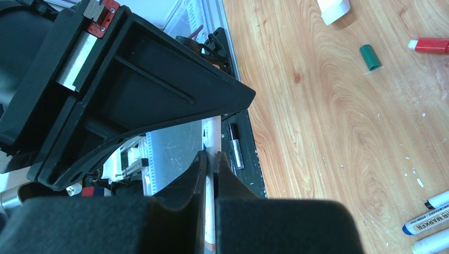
- Is the gripper going to be short of the green cap even after moving 32 cm in the direction it points? Yes or no?
- no
- By how much, and which way, is the green cap off to the side of the gripper, in cm?
- 18.2 cm right
